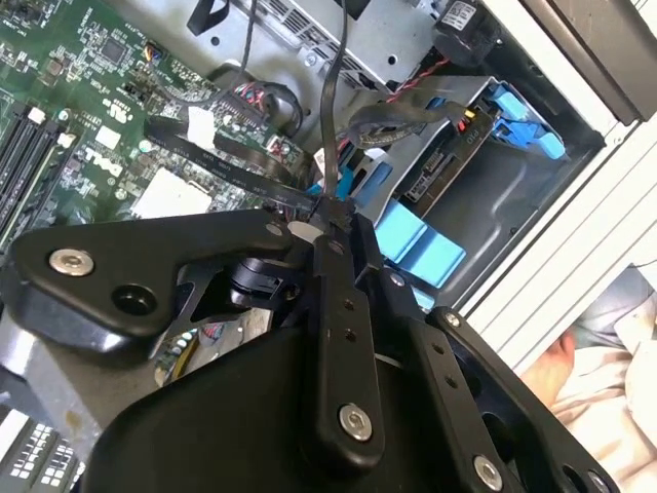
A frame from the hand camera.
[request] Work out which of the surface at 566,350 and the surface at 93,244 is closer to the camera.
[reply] The surface at 93,244, it seems.
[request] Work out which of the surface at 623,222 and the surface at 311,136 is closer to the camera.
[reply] The surface at 311,136, it seems.
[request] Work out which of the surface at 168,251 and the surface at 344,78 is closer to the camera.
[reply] The surface at 168,251, it seems.
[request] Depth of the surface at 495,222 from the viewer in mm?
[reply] 241 millimeters or so.
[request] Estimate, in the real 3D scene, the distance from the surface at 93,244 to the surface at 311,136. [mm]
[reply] They're about 267 millimeters apart.
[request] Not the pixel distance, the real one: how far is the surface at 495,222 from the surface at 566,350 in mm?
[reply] Around 498 millimeters.
